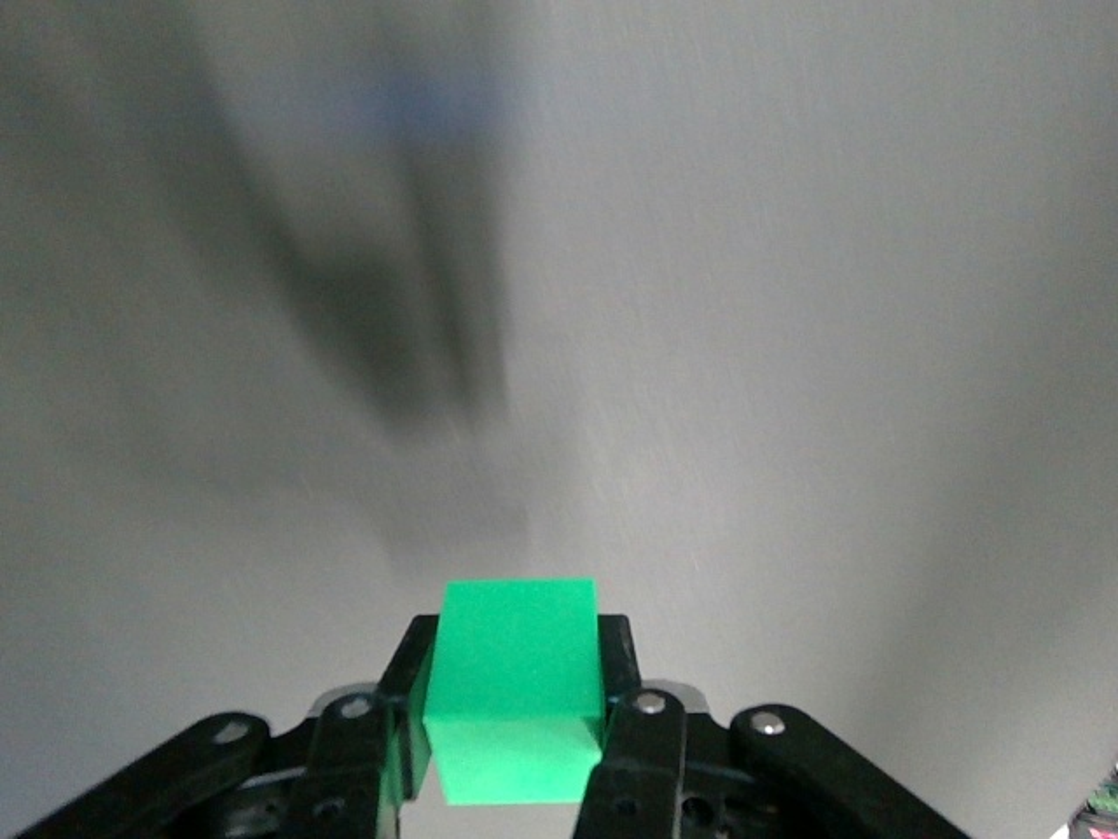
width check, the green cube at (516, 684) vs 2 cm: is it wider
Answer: yes
